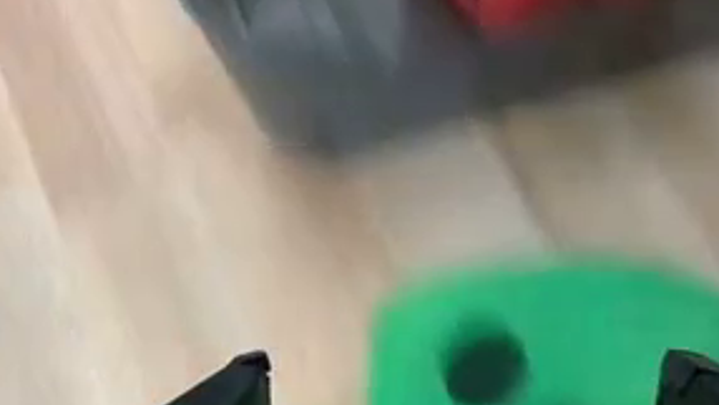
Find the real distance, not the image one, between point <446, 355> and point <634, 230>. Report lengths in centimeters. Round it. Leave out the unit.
12
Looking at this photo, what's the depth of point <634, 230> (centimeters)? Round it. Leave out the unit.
25
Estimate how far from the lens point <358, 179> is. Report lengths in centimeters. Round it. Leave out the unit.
26
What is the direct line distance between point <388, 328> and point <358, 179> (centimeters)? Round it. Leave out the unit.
10
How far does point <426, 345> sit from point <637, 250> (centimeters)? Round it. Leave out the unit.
11
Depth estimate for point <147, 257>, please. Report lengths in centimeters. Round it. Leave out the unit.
26
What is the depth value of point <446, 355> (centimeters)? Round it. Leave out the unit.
16
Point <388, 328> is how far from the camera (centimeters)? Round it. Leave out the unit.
17
